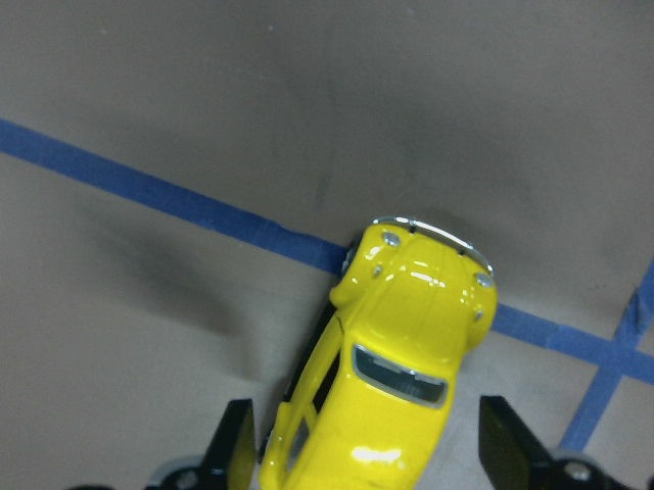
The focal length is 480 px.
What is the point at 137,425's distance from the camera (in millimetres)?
172

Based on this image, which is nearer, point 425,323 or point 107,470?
point 425,323

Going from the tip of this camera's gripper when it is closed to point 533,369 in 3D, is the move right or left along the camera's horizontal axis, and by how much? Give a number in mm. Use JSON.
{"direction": "right", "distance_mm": 62}

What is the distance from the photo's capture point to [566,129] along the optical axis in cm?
15.5

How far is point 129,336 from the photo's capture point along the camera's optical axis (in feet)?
0.54

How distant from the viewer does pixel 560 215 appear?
0.16 meters

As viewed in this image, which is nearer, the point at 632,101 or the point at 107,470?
the point at 632,101

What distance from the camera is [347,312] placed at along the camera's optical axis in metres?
0.14

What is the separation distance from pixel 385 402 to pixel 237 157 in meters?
0.09

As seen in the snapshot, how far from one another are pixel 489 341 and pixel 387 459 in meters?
0.06

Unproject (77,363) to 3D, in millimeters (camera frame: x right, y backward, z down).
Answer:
(-88, -166, 42)

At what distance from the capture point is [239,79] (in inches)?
5.87

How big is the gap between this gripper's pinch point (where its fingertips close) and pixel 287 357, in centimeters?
3.3

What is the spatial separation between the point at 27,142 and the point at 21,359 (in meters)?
0.07

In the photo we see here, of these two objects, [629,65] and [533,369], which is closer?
[629,65]

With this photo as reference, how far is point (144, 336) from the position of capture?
165mm

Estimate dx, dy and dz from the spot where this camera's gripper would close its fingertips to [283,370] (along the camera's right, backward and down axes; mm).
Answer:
(-28, -9, -13)

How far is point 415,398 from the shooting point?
0.435ft

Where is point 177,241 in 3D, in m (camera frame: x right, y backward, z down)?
(-0.051, -0.159, -0.001)

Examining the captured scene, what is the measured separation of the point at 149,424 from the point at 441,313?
0.369 ft

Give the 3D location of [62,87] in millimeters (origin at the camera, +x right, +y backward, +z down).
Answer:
(-83, -148, -49)

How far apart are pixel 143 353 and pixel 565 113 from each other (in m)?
0.16

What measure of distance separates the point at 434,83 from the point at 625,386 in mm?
130

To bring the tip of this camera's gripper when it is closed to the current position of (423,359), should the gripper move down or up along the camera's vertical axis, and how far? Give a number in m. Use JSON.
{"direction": "up", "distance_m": 0.024}

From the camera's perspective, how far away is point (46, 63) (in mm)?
147
